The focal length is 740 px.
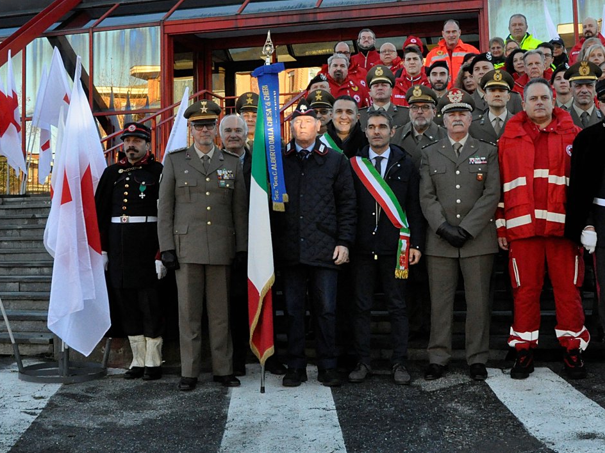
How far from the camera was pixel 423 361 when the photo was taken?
597 cm

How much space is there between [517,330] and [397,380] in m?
0.98

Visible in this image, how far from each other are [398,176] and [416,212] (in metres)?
0.31

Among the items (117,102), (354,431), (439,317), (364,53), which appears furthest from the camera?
(117,102)

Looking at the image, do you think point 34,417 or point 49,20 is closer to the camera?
point 34,417

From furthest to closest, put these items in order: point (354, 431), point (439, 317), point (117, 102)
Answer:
point (117, 102)
point (439, 317)
point (354, 431)

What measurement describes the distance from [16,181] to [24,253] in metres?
4.34

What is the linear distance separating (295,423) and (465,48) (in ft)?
21.6

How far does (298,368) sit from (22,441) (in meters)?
1.98

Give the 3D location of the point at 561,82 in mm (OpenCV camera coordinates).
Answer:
(2382, -1331, 6715)

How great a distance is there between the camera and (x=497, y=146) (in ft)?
19.2

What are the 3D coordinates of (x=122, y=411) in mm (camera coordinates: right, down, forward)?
(-1168, 1204, 4898)

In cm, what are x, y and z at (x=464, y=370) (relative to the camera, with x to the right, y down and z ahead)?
(124, 110, 566)

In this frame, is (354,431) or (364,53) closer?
(354,431)

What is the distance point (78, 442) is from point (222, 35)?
35.7 ft

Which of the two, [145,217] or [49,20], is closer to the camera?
[145,217]

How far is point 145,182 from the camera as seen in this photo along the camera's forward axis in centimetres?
608

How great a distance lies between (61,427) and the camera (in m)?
4.60

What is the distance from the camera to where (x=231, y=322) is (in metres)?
5.89

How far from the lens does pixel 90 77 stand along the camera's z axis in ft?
46.3

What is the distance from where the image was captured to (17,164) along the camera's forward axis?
10095 mm

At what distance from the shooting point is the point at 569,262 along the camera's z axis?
544 centimetres

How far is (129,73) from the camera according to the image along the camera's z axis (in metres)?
13.9
